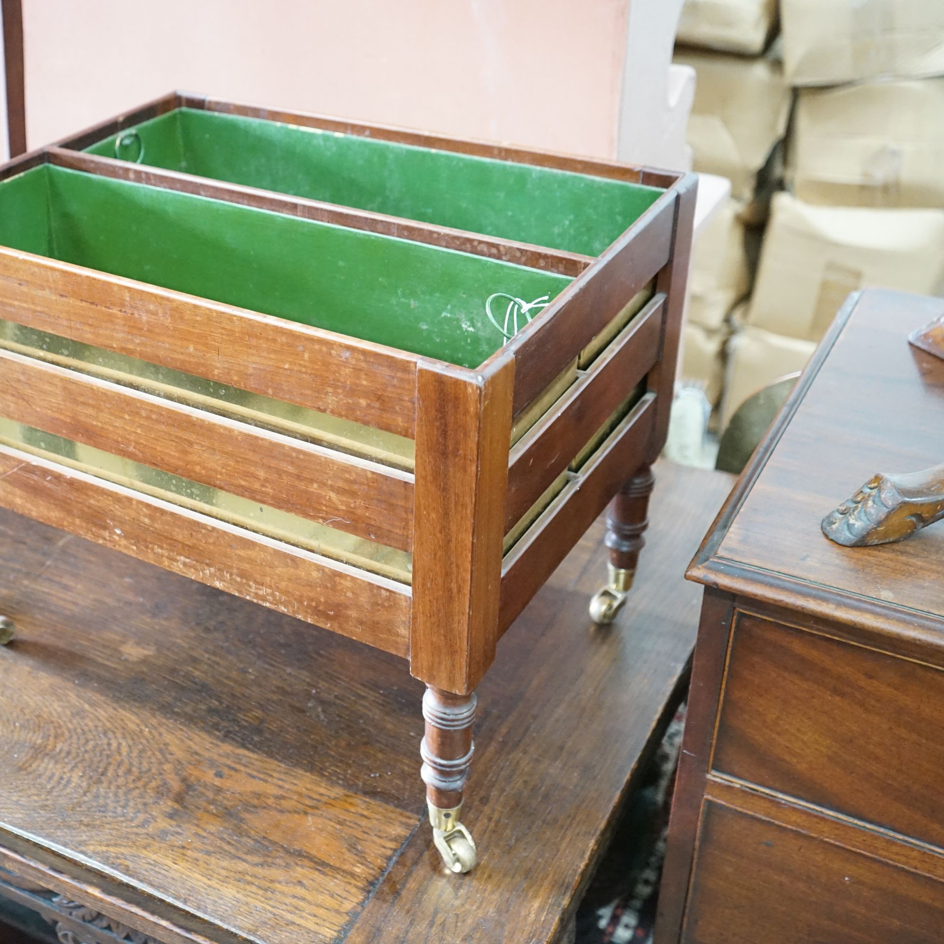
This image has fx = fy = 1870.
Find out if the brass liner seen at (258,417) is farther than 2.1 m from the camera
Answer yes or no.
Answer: no
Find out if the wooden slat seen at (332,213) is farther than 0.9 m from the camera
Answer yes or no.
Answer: yes
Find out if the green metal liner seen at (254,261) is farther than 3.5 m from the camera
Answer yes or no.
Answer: no
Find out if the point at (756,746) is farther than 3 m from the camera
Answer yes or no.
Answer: no
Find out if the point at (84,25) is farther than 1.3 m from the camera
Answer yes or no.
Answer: yes
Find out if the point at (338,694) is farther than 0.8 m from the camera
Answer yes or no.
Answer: yes
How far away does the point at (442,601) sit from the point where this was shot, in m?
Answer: around 1.31 m
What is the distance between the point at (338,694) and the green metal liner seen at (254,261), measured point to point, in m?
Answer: around 0.37 m
